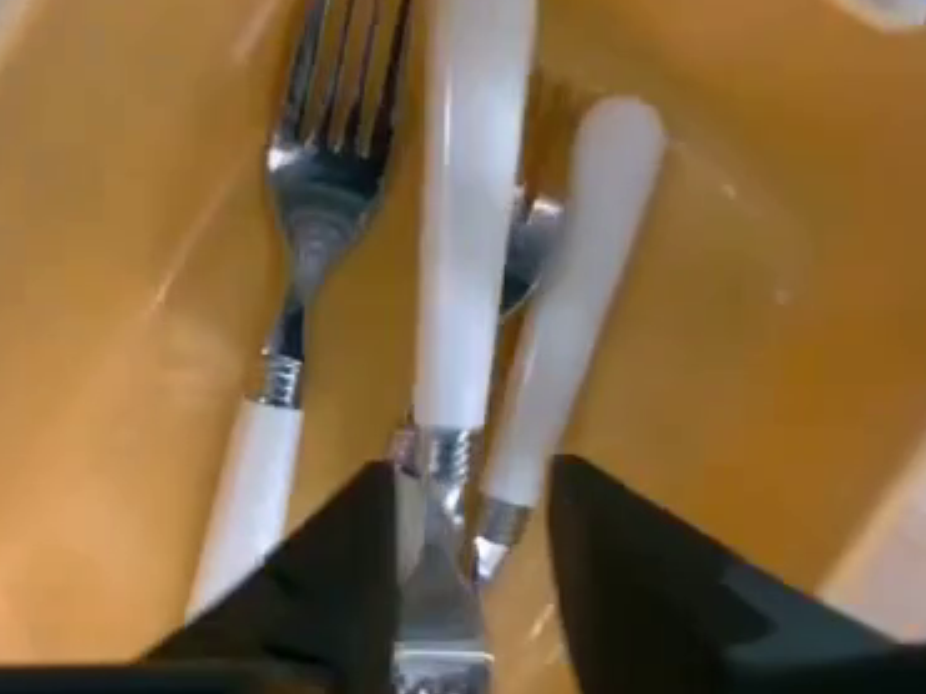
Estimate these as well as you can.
Along the approach direction, how far is the white-handled fork @ <465, 203> past the fingertips (metres)? A rough figure will do. Something like 0.04 m.
